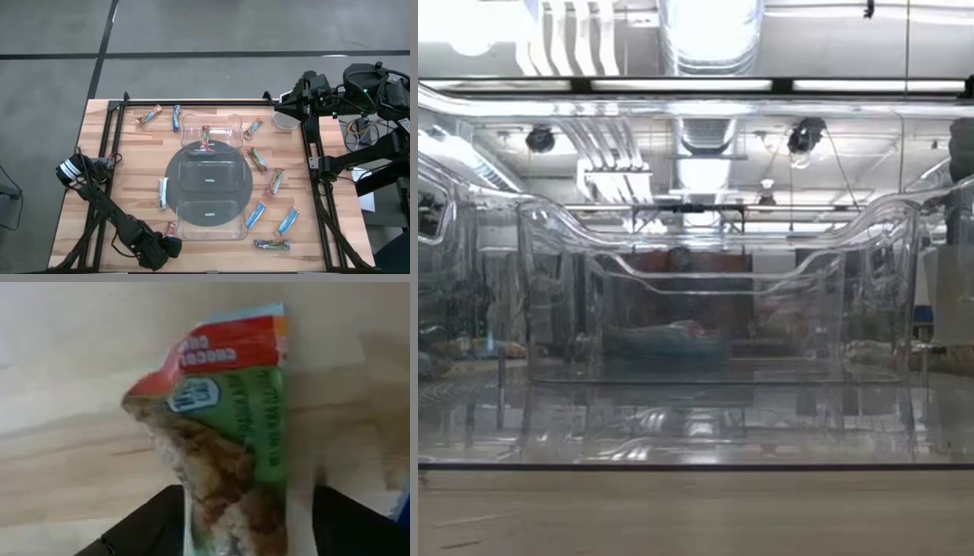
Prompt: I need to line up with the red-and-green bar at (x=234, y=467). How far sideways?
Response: 0.5cm to the left

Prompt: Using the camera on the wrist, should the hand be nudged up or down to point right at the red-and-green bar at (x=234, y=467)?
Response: up

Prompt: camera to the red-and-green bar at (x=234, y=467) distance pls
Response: 9.5cm

